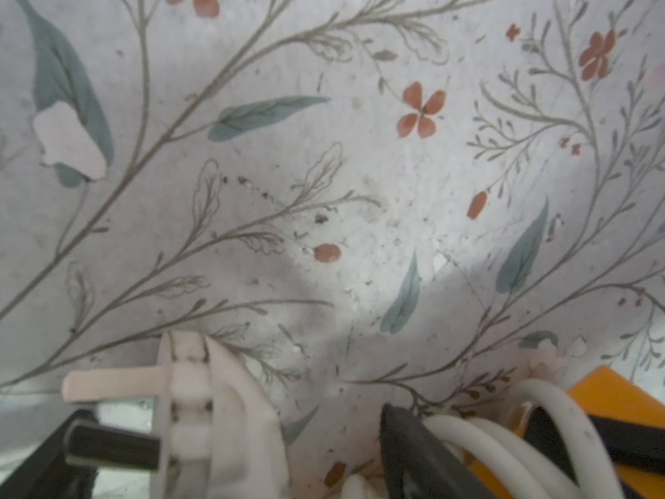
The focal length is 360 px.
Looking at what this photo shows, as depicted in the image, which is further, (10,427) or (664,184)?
(664,184)

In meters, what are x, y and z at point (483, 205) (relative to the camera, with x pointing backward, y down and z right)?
(-0.121, -0.013, 0.043)

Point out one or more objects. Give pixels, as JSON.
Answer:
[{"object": "white plug", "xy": [204, 407]}]

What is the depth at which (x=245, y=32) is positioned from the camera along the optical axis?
0.072 m

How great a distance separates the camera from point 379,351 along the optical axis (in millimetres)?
124

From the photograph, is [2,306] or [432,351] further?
[432,351]

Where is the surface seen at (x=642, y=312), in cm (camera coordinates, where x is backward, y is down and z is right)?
(-18.1, 2.2, 12.0)

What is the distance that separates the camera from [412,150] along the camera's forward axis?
0.102 m

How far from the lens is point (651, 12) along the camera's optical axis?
0.121 meters

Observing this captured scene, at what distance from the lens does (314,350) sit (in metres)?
0.112

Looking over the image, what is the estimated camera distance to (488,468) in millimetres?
128

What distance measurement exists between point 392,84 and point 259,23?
0.118 ft

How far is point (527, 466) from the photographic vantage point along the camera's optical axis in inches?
5.02

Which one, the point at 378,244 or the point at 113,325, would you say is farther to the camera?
the point at 378,244

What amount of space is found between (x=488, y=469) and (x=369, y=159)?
97 millimetres

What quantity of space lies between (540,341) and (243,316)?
0.388ft

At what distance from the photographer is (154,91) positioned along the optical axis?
67 mm

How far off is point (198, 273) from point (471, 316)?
0.094m
